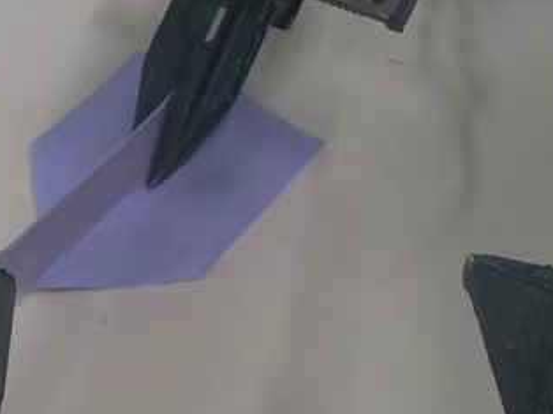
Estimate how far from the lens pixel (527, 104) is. 28.4 centimeters
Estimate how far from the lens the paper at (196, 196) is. 23.8 centimeters
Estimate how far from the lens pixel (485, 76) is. 29.1 centimeters
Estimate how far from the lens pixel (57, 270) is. 21.5 centimeters
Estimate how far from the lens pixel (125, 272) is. 21.8 centimeters
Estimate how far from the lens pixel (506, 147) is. 27.0 centimeters
